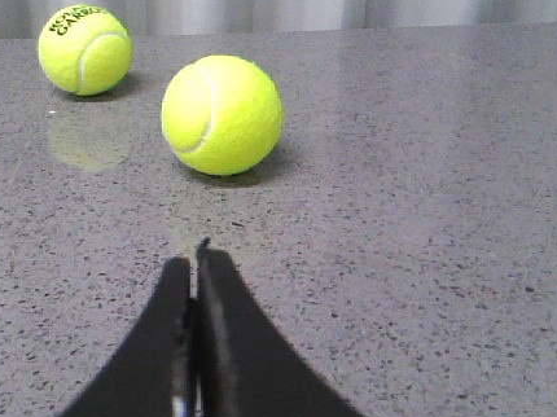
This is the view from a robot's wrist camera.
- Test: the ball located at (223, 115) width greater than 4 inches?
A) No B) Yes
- A) No
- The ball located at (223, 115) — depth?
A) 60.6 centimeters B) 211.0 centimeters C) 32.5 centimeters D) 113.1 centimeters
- C) 32.5 centimeters
